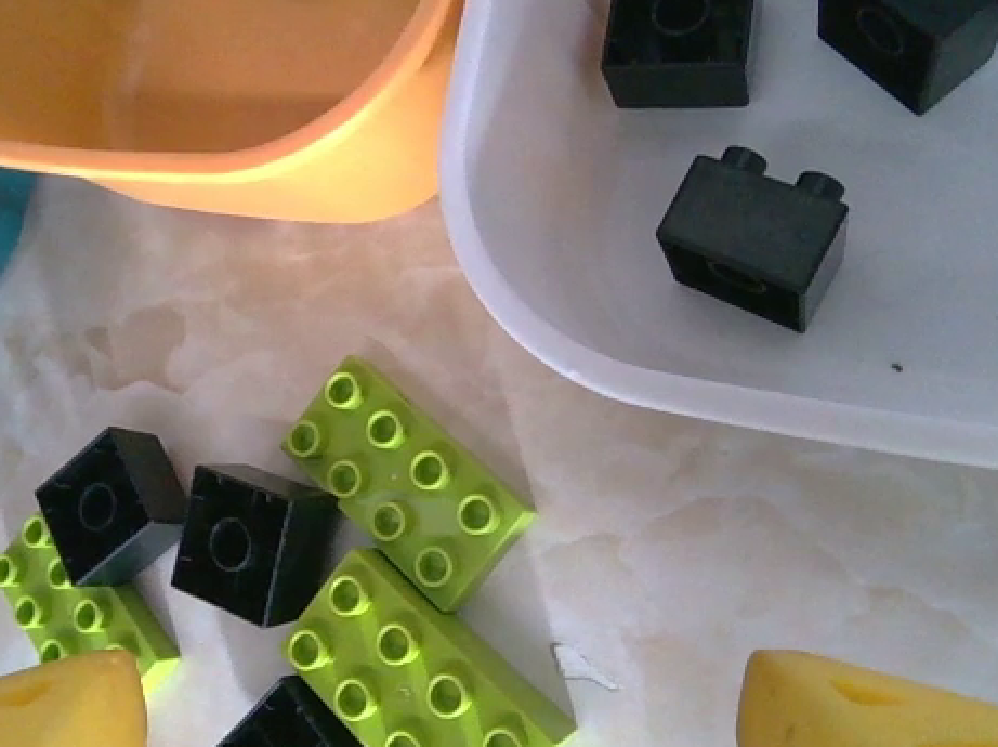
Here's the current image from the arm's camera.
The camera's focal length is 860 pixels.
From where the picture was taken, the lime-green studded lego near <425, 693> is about 0.183 m away.
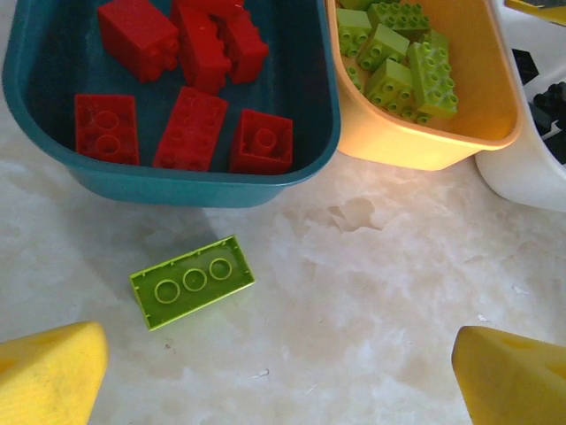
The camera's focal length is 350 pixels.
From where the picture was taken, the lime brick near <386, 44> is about 0.289 m away.
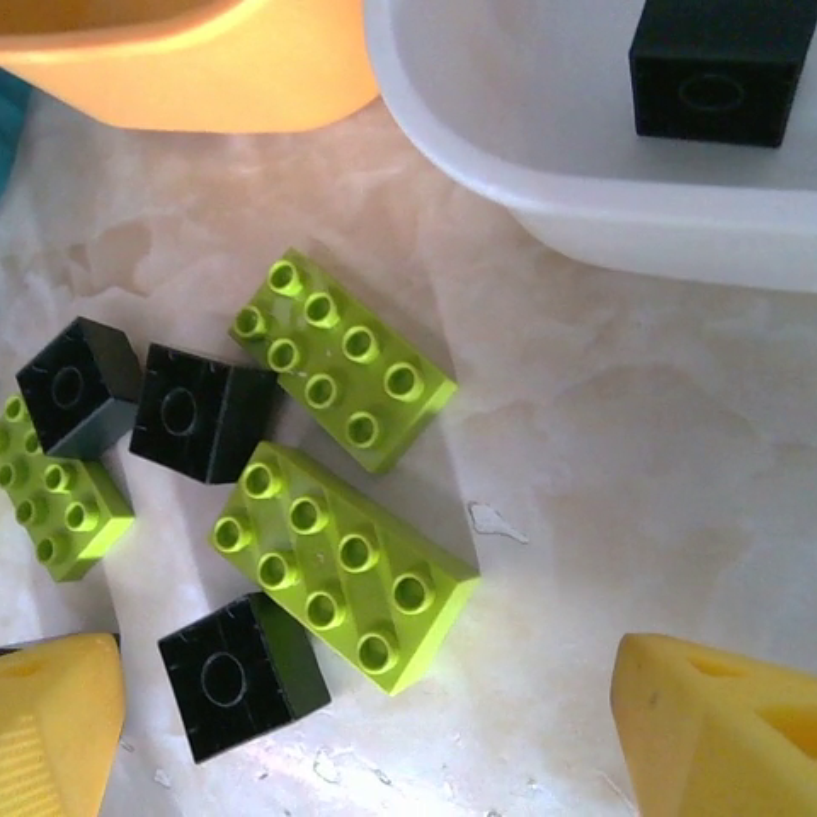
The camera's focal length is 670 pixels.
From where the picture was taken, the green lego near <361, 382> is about 0.174 m away.
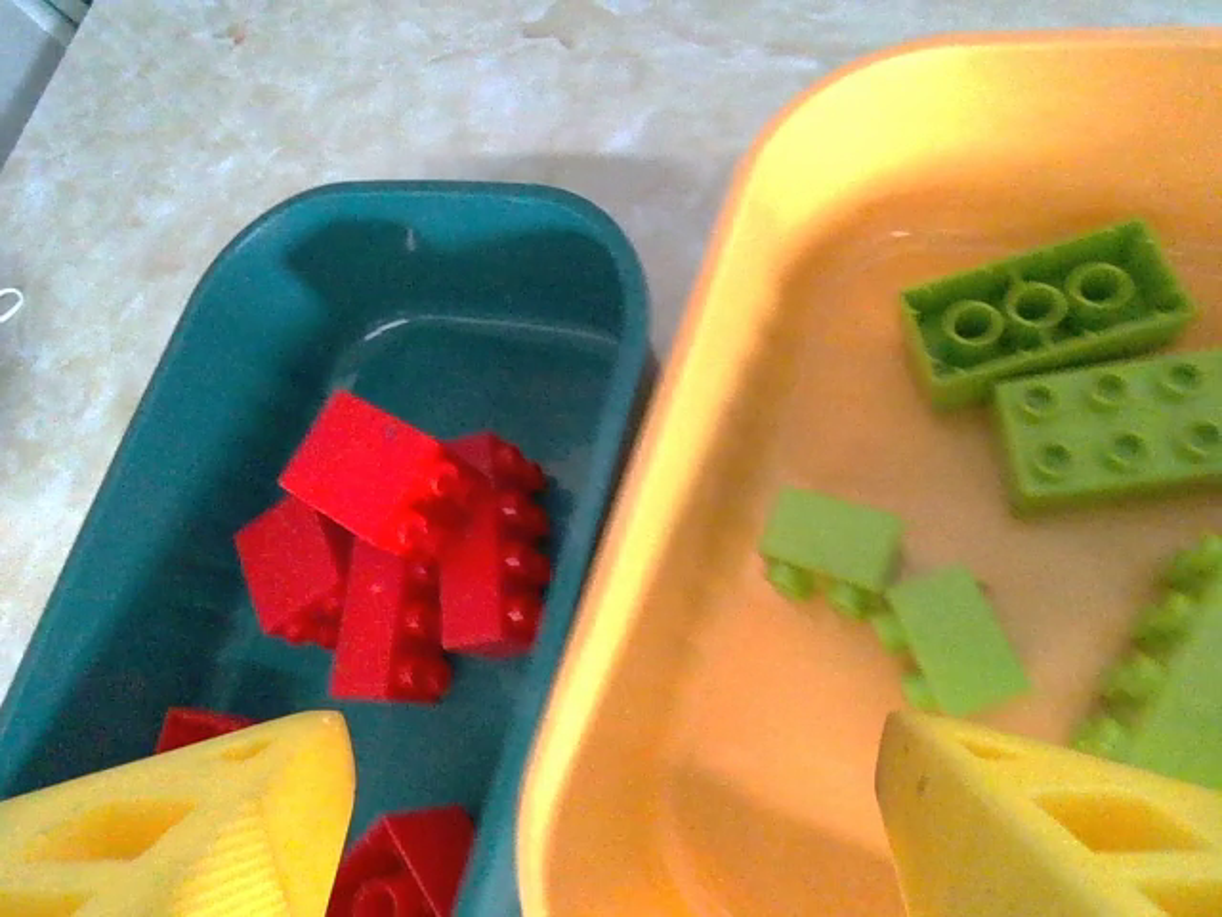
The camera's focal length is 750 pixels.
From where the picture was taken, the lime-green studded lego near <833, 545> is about 0.186 m away.
